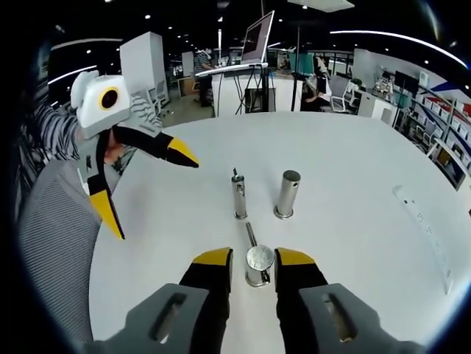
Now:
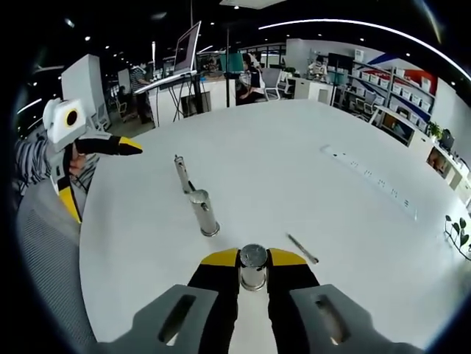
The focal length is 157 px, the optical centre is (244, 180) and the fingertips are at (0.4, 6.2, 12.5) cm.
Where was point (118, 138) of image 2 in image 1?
[167, 138]
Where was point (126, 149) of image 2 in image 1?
[175, 155]
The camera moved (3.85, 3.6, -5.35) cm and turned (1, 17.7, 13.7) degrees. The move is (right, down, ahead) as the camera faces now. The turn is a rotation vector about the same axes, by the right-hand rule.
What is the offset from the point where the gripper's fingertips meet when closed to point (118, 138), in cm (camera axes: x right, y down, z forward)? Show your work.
In image 1: (167, 138)
Lens distortion: too large to triangulate
Estimated depth ~ 19.1 cm
Right of the camera ~ -21.4 cm
Down from the camera ~ -7.1 cm
Offset = (right, down, depth) - fingertips = (-21.4, -7.1, 19.1) - (0.4, 6.2, 12.5) = (-21.8, -13.3, 6.6) cm
Would closing now pinch that exact spot? no
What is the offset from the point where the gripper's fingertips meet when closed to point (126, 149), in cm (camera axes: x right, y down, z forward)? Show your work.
In image 1: (175, 155)
Lens distortion: too large to triangulate
Estimated depth ~ 20.1 cm
Right of the camera ~ -19.8 cm
Down from the camera ~ -5.2 cm
Offset = (right, down, depth) - fingertips = (-19.8, -5.2, 20.1) - (0.4, 6.2, 12.5) = (-20.2, -11.4, 7.6) cm
Would closing now pinch that exact spot? no
